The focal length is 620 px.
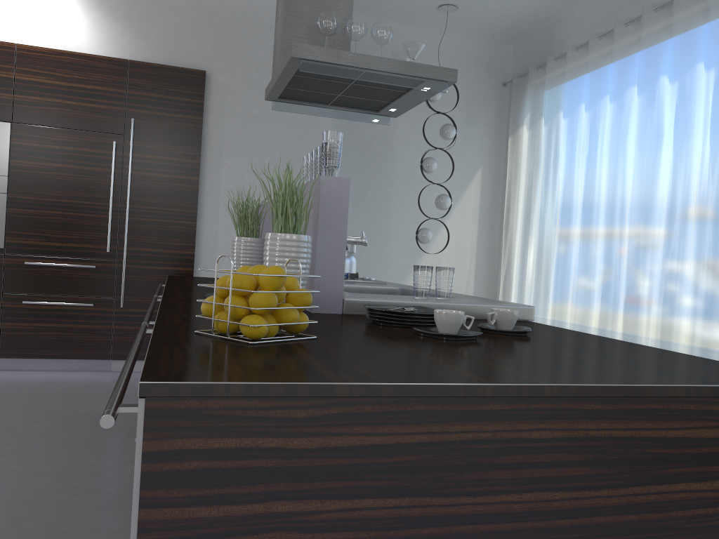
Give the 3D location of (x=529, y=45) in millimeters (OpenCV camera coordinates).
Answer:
(1799, -2370, 6577)

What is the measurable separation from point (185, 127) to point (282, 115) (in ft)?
2.72

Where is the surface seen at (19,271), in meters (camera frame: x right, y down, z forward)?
(-2.61, 0.01, 4.77)

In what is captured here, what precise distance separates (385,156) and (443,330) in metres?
5.15

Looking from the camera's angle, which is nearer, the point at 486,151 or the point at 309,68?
the point at 309,68

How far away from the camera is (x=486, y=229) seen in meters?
6.91

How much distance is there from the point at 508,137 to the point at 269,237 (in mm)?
5436

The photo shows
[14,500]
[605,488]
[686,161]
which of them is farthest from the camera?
[686,161]

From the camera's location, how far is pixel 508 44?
6.85m

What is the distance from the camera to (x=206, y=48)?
516cm

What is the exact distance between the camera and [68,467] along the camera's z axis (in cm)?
284

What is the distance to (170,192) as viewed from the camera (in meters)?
5.07

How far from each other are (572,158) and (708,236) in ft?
5.71

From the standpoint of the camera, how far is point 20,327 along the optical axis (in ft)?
15.7

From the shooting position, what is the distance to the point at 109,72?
193 inches

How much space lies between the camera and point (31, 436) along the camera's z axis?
3249 millimetres

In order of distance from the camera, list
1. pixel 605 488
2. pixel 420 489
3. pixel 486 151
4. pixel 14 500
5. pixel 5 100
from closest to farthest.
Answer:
pixel 420 489 < pixel 605 488 < pixel 14 500 < pixel 5 100 < pixel 486 151

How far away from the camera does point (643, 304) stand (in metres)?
4.70

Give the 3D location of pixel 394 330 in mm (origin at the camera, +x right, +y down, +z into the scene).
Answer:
(93, 163, 1668)

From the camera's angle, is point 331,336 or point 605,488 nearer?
point 605,488

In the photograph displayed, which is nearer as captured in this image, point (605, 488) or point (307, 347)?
point (605, 488)

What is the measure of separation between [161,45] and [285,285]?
14.3 feet

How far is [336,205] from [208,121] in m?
3.53
